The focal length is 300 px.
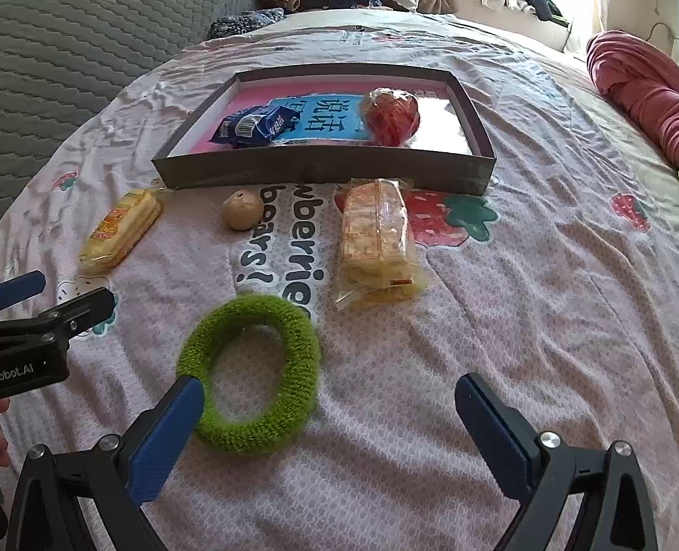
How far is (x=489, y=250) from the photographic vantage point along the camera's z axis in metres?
0.185

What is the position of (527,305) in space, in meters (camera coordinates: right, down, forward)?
(0.113, 0.017, 0.156)

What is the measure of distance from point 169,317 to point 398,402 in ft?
0.473

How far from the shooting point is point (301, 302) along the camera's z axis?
0.167 m

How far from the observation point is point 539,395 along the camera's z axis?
124mm

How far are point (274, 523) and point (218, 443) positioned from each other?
44 millimetres

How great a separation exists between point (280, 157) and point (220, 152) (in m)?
0.053

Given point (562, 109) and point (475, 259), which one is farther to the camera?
point (562, 109)

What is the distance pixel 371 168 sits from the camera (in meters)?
0.224

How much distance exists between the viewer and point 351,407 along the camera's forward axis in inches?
5.11

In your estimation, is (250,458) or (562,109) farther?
(562,109)

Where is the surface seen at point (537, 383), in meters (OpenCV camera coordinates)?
(0.105, 0.056, 0.128)

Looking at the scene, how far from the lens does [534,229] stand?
19.3 cm

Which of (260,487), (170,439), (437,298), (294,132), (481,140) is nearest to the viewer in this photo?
(170,439)

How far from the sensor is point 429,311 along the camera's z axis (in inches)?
6.20

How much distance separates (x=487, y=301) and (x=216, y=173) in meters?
0.236

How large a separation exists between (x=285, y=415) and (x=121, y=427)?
0.104 metres

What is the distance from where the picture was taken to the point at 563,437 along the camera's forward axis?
108mm

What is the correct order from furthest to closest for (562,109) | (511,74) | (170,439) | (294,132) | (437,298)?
(511,74) > (562,109) > (294,132) > (437,298) > (170,439)

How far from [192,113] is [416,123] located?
0.248 meters

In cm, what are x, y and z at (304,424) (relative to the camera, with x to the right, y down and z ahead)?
(-1.5, 6.7, 12.5)

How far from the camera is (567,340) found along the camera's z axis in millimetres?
140

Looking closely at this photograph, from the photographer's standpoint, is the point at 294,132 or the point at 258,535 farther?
the point at 294,132
